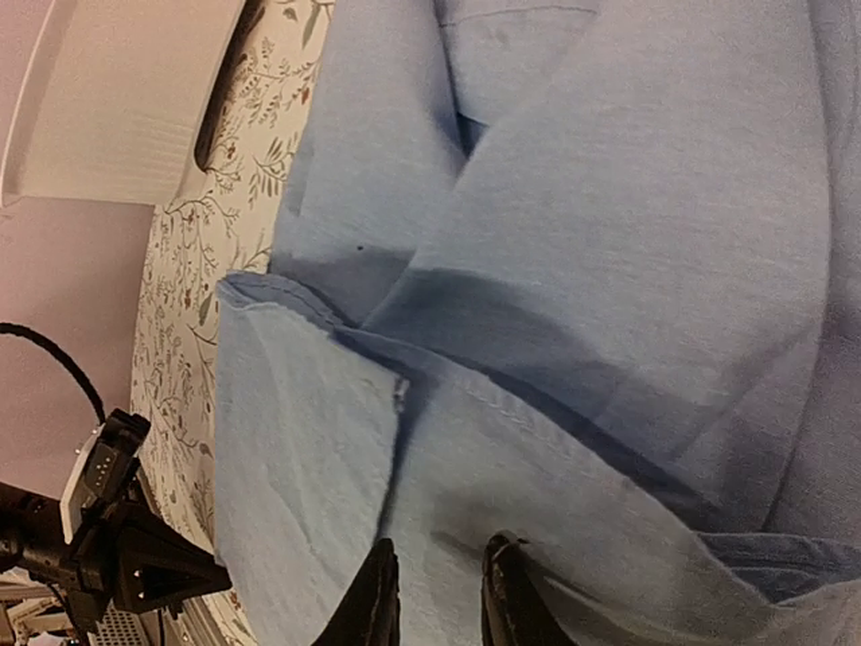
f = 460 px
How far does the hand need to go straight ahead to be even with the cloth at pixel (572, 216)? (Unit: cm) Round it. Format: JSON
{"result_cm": 3}

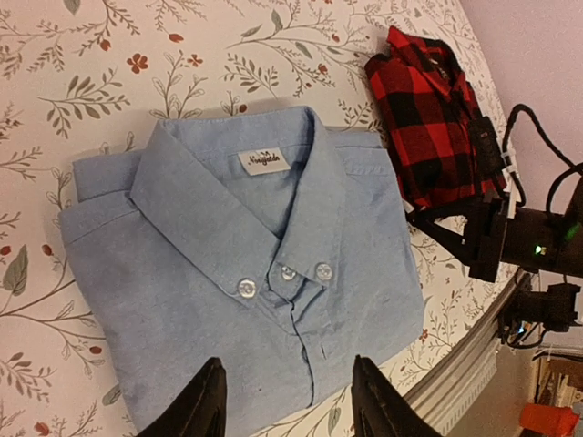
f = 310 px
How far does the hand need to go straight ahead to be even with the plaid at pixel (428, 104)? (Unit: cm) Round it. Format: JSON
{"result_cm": 26}

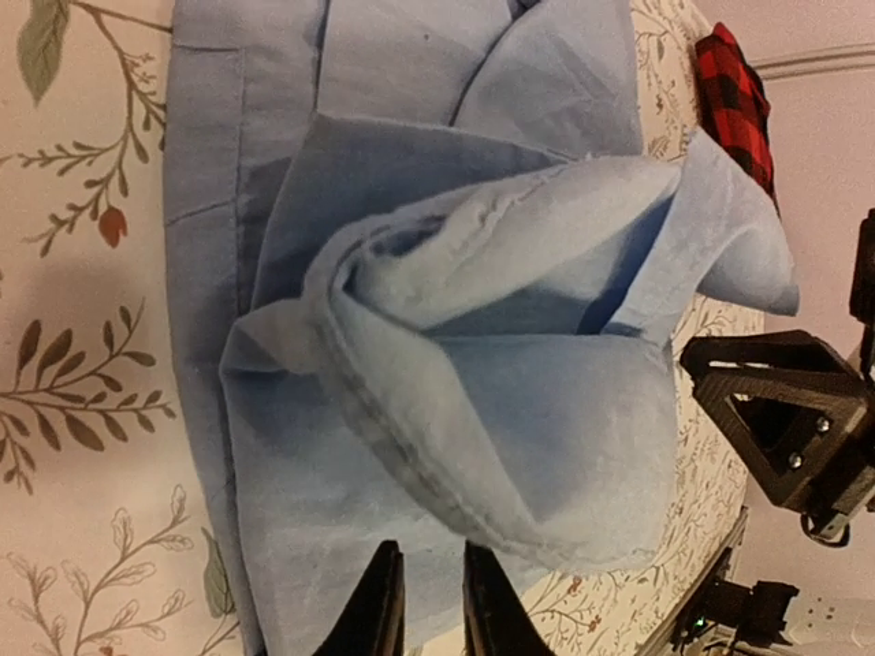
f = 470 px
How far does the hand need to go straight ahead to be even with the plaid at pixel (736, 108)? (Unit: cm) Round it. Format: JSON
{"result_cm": 32}

